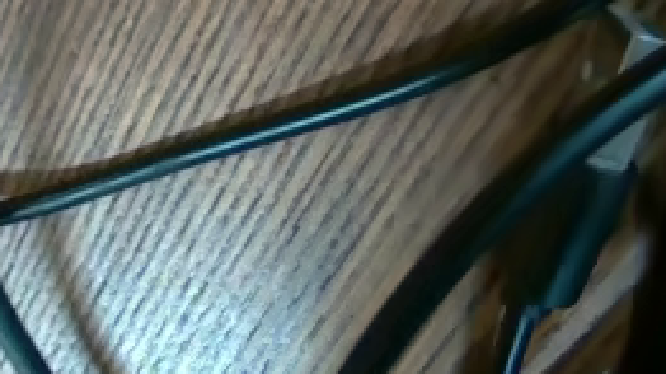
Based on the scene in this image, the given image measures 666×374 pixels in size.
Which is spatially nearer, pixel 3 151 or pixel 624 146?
pixel 624 146

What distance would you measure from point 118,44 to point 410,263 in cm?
4.6

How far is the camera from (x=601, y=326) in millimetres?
102

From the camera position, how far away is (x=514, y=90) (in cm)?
9.5

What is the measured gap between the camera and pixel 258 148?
0.104 metres

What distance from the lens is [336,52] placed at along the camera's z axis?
9.9 centimetres

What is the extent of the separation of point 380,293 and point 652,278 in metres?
0.032

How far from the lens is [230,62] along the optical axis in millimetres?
102

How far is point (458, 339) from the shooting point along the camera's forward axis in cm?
10.6

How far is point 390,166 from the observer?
101 millimetres

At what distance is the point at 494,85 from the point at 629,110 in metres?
0.017

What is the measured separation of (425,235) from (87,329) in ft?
0.170

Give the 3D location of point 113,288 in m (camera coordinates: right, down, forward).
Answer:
(-0.031, 0.015, 0.115)

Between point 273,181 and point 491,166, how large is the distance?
2.7 cm

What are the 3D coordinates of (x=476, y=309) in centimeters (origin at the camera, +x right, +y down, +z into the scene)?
(1.8, 1.5, 10.4)

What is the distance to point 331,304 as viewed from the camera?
10.8cm

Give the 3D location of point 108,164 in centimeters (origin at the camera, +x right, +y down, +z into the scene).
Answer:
(-3.0, -0.3, 10.9)

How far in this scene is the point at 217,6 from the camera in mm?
100
